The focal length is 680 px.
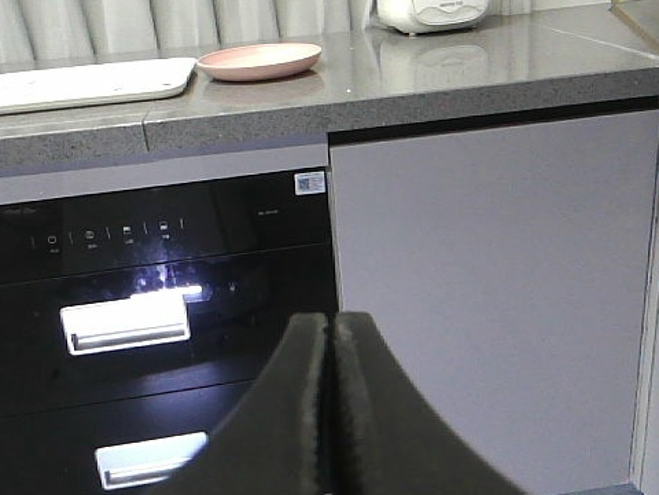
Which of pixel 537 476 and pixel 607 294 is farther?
pixel 537 476

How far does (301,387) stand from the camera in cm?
9.1

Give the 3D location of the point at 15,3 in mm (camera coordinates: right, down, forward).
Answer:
(-636, -495, 1357)

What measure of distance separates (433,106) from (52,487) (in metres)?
0.803

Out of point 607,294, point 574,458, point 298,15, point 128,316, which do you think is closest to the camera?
point 128,316

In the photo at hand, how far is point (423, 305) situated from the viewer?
1.013 m

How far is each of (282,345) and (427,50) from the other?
3.647 ft

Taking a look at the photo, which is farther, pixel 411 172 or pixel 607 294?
pixel 607 294

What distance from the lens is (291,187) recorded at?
913 millimetres

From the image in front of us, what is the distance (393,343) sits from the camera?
3.394ft

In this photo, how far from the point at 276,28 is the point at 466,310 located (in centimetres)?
76.5

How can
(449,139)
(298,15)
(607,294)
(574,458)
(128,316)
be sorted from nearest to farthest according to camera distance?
1. (449,139)
2. (128,316)
3. (607,294)
4. (574,458)
5. (298,15)

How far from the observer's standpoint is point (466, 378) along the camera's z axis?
1.080m

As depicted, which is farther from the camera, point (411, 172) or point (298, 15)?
point (298, 15)

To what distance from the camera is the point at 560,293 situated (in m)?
1.030

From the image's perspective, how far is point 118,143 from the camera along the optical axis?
2.766 ft

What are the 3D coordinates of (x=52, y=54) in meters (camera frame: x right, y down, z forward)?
(-0.581, -0.406, 1.412)

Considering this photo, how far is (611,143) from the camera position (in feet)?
3.053

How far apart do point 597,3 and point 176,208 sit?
1.105m

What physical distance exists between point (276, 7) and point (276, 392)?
1.440 m

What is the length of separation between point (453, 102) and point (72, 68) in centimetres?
69.4

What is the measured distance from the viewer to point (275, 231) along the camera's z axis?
3.078 feet

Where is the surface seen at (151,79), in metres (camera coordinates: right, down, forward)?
(-0.280, -0.265, 1.058)
